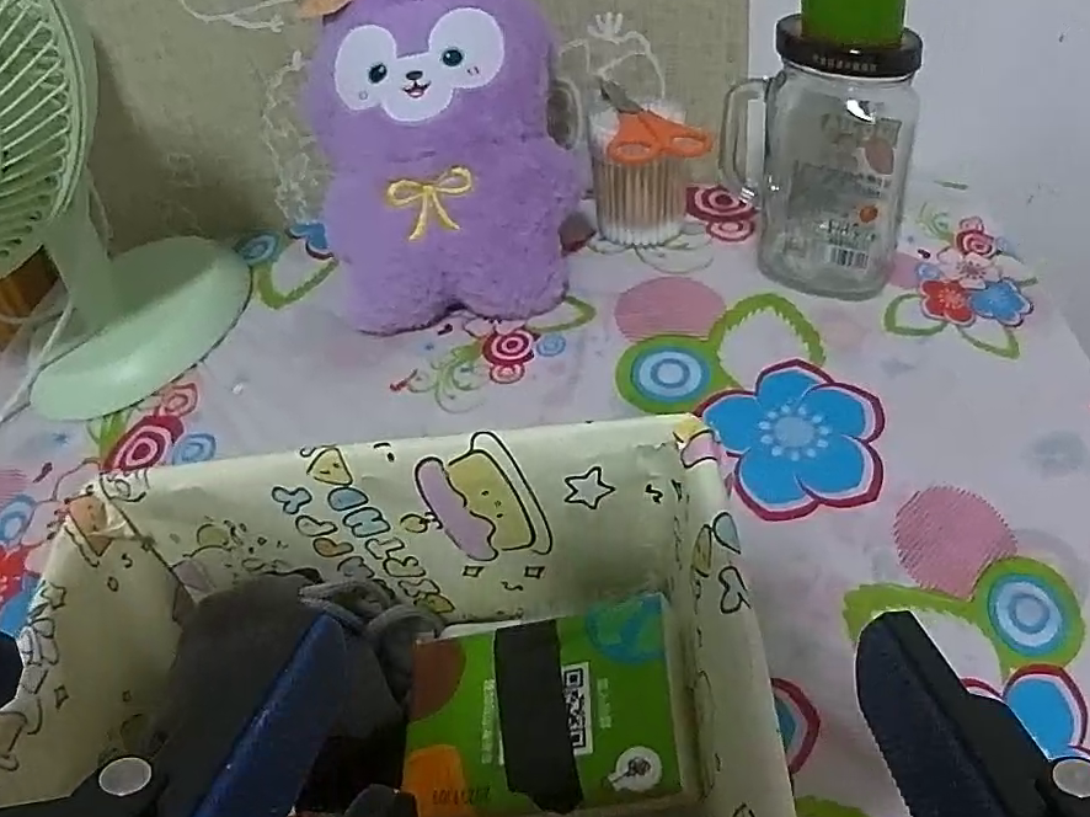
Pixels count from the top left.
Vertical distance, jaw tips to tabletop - 12.5 centimeters
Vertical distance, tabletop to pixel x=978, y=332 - 0.0 centimeters
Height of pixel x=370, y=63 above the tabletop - 13.4 centimeters
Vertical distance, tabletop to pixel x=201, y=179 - 5.1 centimeters
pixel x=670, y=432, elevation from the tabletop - 9.5 centimeters
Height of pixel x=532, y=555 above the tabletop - 5.5 centimeters
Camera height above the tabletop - 24.2 centimeters
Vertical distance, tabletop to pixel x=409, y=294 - 2.7 centimeters
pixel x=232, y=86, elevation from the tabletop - 11.4 centimeters
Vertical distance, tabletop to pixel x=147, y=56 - 15.3 centimeters
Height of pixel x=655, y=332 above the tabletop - 0.0 centimeters
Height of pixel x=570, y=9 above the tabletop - 12.7 centimeters
